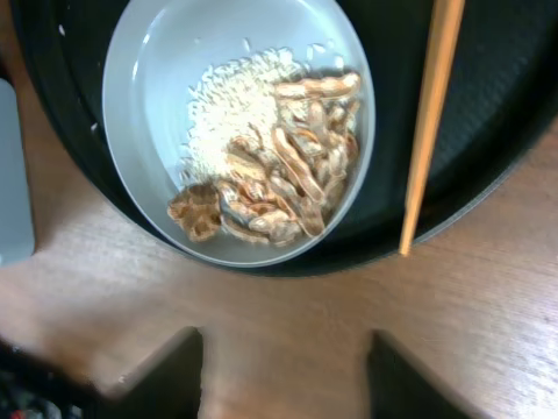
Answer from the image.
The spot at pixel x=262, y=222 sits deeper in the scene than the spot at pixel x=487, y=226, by 44 millimeters.
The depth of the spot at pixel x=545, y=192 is 195 millimeters.
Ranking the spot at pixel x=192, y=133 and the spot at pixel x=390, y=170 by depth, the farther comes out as the spot at pixel x=192, y=133.
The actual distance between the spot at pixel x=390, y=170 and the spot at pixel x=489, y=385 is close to 150 millimeters.
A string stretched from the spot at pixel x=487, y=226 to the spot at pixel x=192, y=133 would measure 197 millimeters.
